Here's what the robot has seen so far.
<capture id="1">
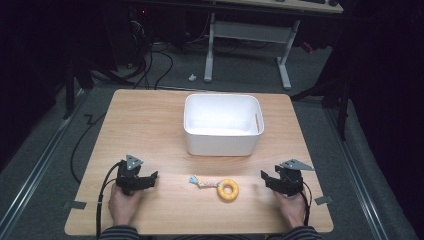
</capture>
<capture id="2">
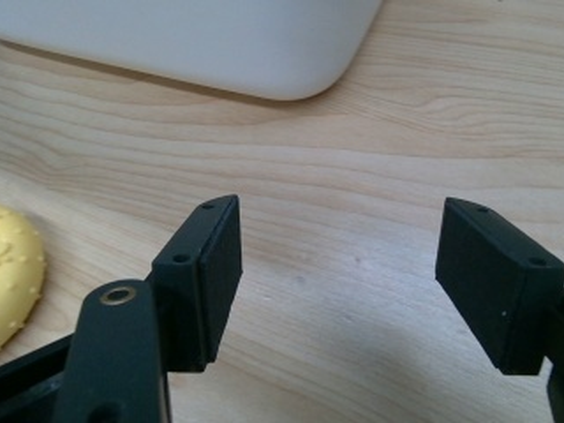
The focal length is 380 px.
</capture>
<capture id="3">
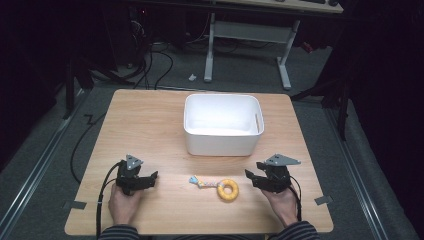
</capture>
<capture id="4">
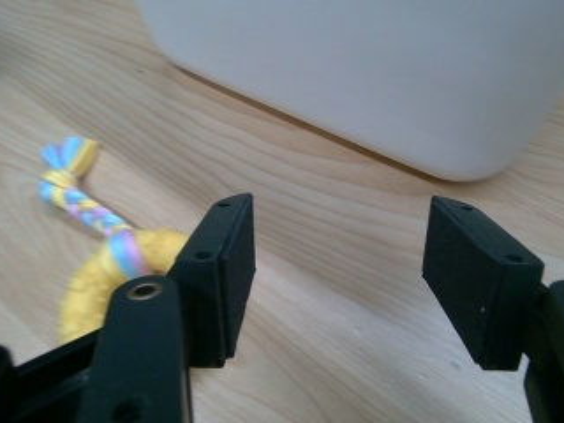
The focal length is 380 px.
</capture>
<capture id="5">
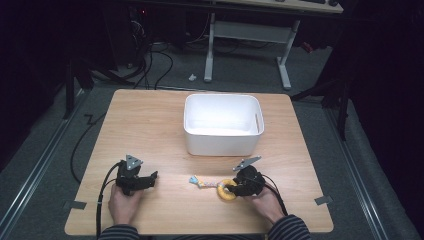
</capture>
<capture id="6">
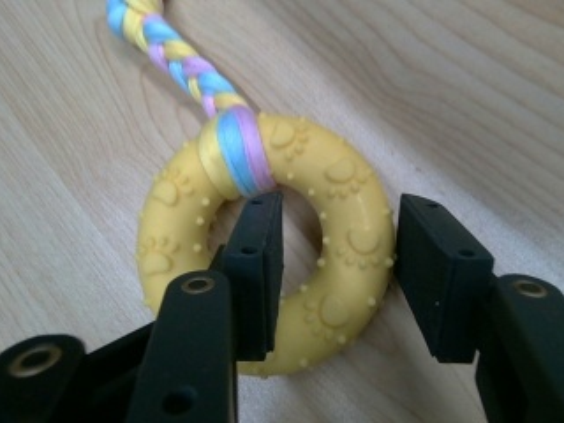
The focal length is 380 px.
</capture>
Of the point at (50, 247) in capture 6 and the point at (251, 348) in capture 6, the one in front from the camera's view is the point at (251, 348) in capture 6.
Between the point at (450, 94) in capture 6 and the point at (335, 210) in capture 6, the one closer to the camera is the point at (335, 210) in capture 6.
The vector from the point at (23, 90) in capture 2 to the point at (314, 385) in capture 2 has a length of 0.22 m.
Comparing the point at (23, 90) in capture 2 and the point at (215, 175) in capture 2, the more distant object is the point at (23, 90) in capture 2.
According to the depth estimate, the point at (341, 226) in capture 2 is 0.15 m from the camera.
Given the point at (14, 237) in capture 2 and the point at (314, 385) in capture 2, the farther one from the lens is the point at (14, 237) in capture 2.
